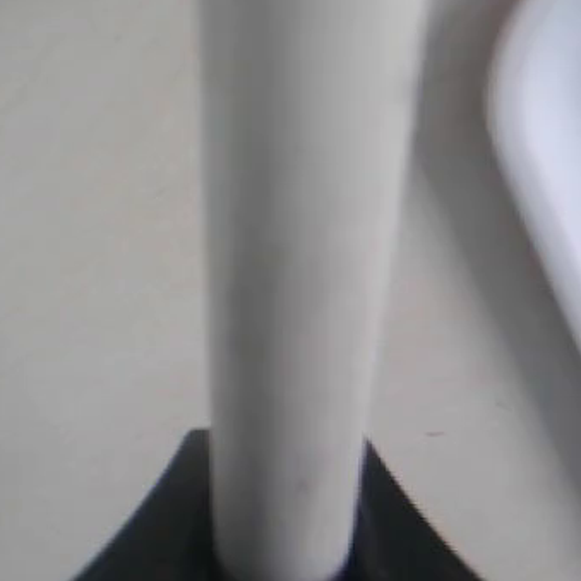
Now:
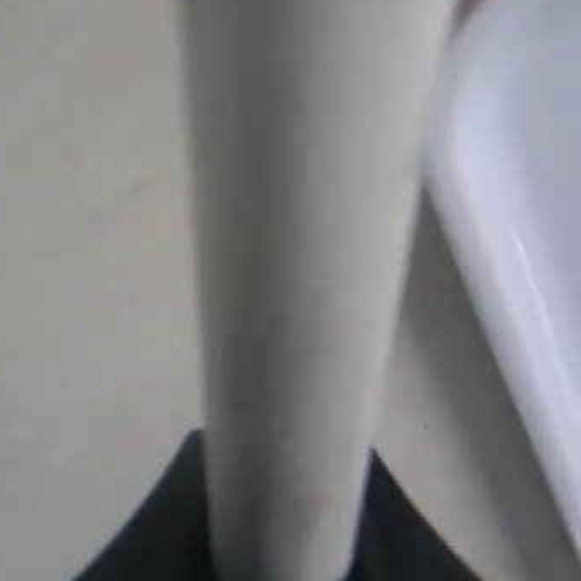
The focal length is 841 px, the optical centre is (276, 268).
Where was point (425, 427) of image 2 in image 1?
[502, 409]
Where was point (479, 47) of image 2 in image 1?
[550, 23]
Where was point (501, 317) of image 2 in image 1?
[577, 296]
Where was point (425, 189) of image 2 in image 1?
[498, 169]
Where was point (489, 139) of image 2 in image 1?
[562, 116]
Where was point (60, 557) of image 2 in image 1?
hidden
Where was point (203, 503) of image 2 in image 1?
on the gripper
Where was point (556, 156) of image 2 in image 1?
out of view
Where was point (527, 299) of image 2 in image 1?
out of view
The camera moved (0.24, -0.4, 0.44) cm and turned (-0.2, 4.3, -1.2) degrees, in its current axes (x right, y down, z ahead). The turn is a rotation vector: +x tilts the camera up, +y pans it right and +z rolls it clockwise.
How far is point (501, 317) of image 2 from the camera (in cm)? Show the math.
Match in image 1: (577, 296)
Lens distortion: small
Without the rotation = (577, 296) rotated by (0.2, -4.3, 1.2) degrees = (507, 298)
Shift in y = 298 − 317 = -19 px
Pixels from centre = 298 − 268 = 30 px
Depth = (focal length × move down − pixels from centre × move ahead) / shift = (841 × (-0.4) − 30 × 0.44) / (-19) = (-336.4 − 13.2) / (-19) = -349.6 / (-19) = 18.4 cm
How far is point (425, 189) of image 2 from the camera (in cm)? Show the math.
Match in image 1: (498, 169)
Lens distortion: small
Without the rotation = (498, 169) rotated by (0.2, -4.3, 1.2) degrees = (434, 172)
Shift in y = 172 − 189 = -17 px
Pixels from centre = 172 − 268 = -96 px
Depth = (focal length × move down − pixels from centre × move ahead) / shift = (841 × (-0.4) − (-96) × 0.44) / (-17) = (-336.4 − (-42.24)) / (-17) = -294.16 / (-17) = 17.3 cm
